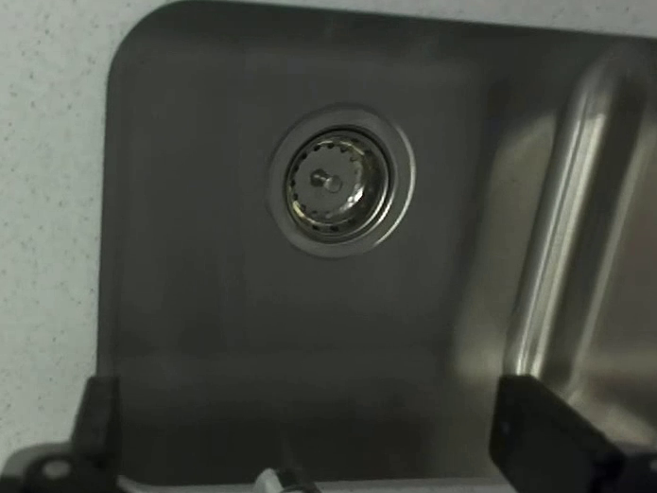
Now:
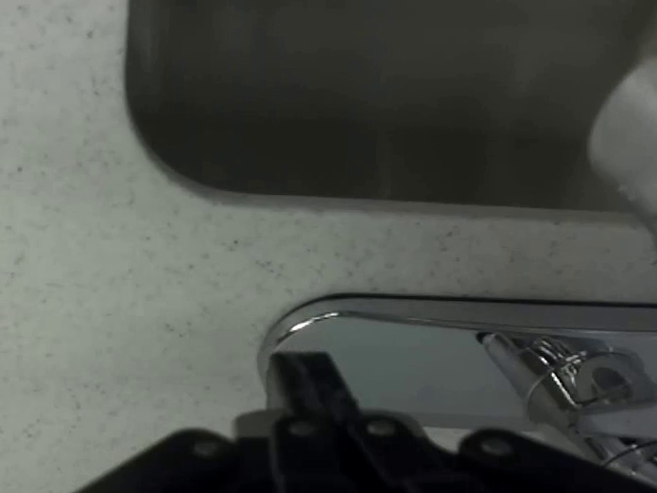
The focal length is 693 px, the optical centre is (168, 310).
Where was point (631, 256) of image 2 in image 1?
out of view
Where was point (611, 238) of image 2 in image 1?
out of view
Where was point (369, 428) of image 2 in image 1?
on the gripper
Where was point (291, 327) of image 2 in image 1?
out of view
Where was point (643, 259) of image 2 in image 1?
out of view
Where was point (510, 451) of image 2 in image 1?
on the gripper
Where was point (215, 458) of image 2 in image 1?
on the gripper
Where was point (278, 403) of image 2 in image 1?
on the gripper
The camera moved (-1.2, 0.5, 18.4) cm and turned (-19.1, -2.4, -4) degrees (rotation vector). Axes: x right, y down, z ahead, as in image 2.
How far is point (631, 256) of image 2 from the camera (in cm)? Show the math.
Same point in image 1: out of view, so can't triangulate
Estimated depth ~ 26.1 cm
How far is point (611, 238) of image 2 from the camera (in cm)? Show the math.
Same point in image 1: out of view, so can't triangulate
Estimated depth ~ 25.6 cm
